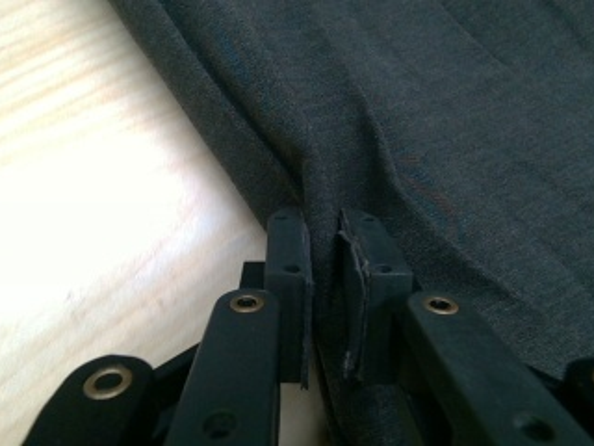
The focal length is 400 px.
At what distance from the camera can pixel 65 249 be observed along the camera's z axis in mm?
111

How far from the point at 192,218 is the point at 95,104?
0.177 feet

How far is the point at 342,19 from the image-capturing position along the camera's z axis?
0.534 ft

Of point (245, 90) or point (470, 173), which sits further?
point (470, 173)

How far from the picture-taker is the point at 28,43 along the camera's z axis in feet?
0.458

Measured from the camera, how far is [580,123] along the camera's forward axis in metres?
0.193

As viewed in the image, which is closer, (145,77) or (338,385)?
(338,385)

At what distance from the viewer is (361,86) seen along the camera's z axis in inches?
6.31

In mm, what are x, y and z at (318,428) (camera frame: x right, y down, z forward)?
(4, 44, 86)

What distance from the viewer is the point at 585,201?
6.76 inches

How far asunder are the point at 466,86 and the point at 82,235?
0.168m

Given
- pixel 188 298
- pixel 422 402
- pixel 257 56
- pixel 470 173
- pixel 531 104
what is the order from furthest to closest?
pixel 531 104 > pixel 470 173 > pixel 257 56 > pixel 188 298 > pixel 422 402

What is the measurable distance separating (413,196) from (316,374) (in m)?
0.074

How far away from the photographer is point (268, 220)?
106 mm

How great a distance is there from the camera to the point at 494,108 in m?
0.182

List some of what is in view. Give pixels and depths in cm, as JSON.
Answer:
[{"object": "garment", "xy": [496, 140], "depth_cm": 17.4}]

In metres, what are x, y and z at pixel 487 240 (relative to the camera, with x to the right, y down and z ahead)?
(0.066, 0.006, 0.142)

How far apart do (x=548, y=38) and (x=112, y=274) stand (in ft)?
0.767
